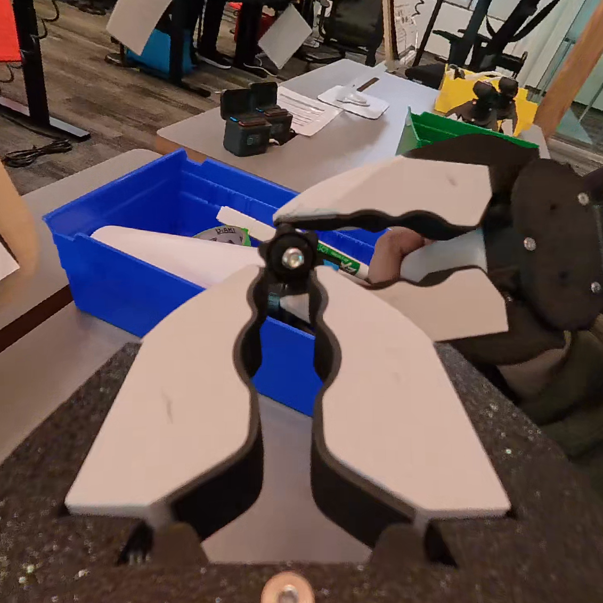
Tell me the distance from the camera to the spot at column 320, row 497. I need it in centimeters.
7.6 centimeters

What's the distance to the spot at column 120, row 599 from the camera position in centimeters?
4.8 centimeters

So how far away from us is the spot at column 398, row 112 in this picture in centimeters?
123.5 centimeters

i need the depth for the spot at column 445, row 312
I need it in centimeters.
16.6 centimeters

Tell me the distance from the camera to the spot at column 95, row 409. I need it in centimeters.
7.7 centimeters

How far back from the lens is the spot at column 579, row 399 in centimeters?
27.4 centimeters

